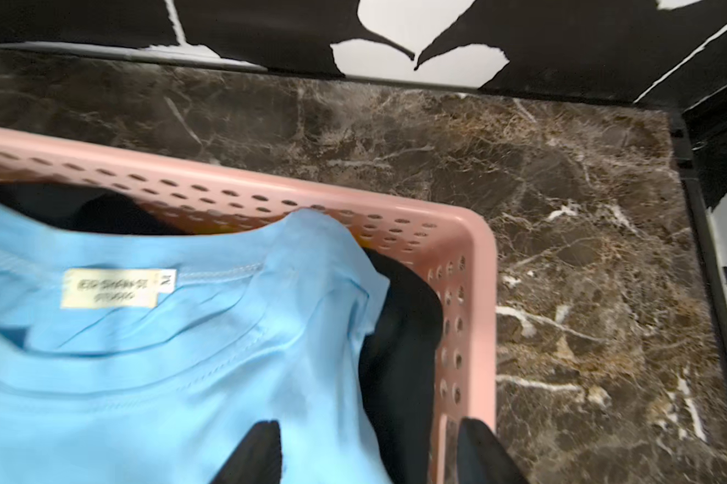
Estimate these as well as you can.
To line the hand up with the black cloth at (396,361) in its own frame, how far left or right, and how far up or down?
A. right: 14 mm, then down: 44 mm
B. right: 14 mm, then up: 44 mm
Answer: A. right: 14 mm, then down: 44 mm
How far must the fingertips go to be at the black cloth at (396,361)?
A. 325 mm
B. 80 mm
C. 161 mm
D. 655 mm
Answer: B. 80 mm
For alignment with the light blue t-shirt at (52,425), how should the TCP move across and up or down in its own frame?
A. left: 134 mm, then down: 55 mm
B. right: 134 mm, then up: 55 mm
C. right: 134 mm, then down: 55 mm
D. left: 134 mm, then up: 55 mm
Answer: A. left: 134 mm, then down: 55 mm
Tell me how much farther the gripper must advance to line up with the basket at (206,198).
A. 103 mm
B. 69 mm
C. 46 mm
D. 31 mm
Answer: A. 103 mm
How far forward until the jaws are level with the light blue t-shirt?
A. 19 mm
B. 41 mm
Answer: B. 41 mm
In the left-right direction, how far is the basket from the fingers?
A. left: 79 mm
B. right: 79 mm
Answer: A. left: 79 mm
